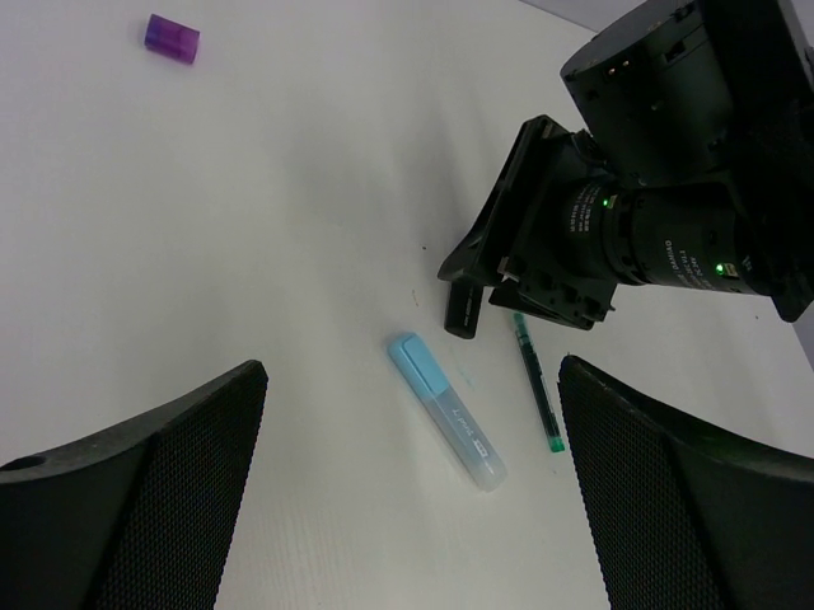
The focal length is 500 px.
Vertical direction in the photo, the purple cap at (171, 38) to the blue cap at (411, 355): down.
Centring the purple cap at (171, 38) horizontally in the photo means moving it to the right.
For the blue cap at (411, 355) to get to the purple cap at (171, 38), it must be dragged across the image to the left.
